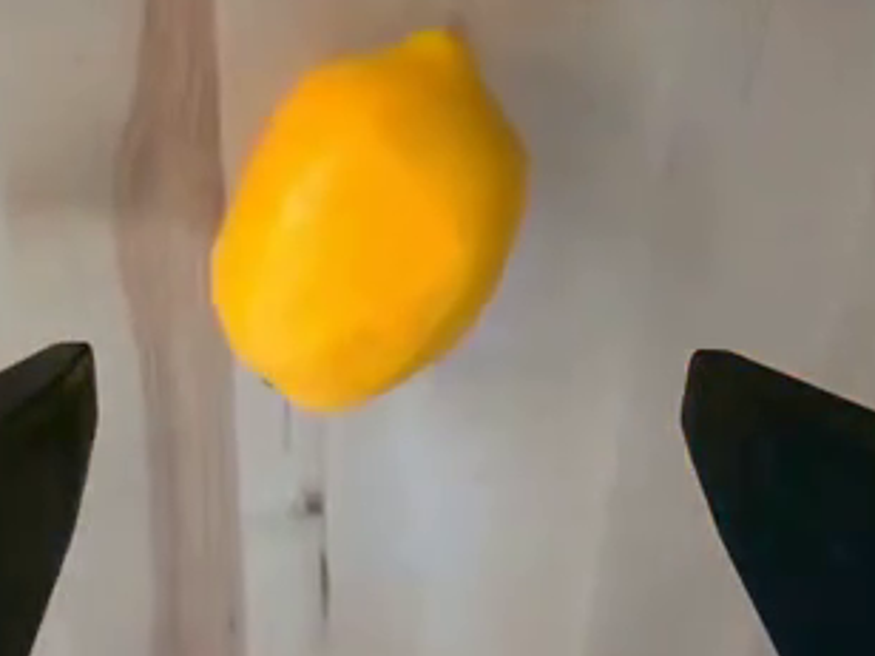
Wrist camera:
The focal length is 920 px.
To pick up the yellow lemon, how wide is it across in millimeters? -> Approximately 57 millimeters.
